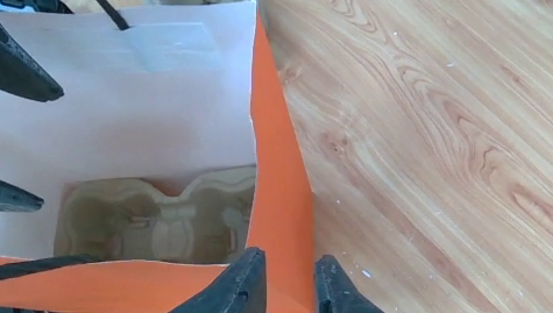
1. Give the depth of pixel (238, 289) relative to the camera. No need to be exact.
4 in.
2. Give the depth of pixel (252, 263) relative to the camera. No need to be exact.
5 in.
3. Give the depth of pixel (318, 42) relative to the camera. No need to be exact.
20 in.
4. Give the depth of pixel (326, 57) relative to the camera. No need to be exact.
20 in.
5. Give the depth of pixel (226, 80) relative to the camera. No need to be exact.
11 in.
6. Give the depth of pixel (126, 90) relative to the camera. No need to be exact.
11 in.
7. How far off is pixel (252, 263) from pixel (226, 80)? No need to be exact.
6 in.
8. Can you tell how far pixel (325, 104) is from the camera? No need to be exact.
19 in.
